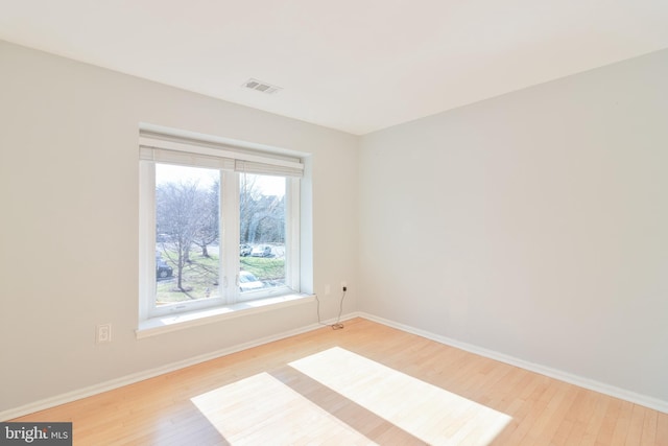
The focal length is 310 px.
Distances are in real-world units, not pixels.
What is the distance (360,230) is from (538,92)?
2.31m

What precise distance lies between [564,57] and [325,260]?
2.79m

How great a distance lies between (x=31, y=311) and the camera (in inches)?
78.7

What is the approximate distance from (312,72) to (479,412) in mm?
2603

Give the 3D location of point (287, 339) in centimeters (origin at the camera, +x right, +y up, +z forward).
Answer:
(-48, -121, 321)

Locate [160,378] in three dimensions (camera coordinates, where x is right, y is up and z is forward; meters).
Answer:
(-1.35, -1.20, 2.41)

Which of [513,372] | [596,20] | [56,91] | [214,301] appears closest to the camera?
[596,20]

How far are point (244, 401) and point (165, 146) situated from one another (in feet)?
6.86

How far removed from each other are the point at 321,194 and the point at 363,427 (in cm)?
241

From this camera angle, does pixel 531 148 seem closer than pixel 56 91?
No

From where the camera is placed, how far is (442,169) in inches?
125

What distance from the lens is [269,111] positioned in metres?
3.14

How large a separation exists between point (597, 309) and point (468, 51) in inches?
80.8

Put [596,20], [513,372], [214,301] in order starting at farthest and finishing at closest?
[214,301] → [513,372] → [596,20]

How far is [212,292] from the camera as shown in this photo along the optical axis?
3.06m

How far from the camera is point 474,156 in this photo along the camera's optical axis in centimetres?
294

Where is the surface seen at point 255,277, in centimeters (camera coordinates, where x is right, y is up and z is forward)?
(-86, -59, 339)

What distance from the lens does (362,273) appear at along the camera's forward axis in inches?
158

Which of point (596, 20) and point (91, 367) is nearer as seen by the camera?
point (596, 20)

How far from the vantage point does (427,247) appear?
3.31 m

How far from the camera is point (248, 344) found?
9.85 feet

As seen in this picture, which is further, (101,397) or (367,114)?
(367,114)

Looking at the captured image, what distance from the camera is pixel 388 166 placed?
3691 mm
